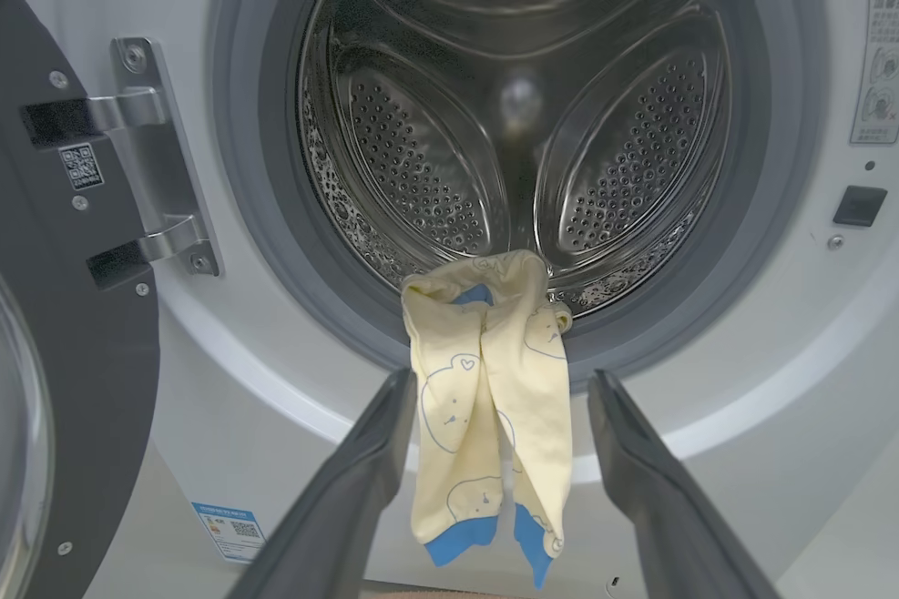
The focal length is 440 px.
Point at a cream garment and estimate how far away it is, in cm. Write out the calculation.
Position in the image: (485, 324)
Edges: (484, 257), (495, 528)
Size in pixels = sqrt((495 - 484)^2 + (528 - 257)^2) = 271 px
Actual size: about 22.2 cm
Depth = focal length * actual size / size in pixels = 440 * 22.2 / 271 = 36.0 cm
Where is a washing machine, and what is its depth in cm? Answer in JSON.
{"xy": [772, 167], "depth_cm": 23.4}
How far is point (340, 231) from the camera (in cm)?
37.2
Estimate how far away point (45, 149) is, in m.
0.186
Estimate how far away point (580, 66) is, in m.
0.514
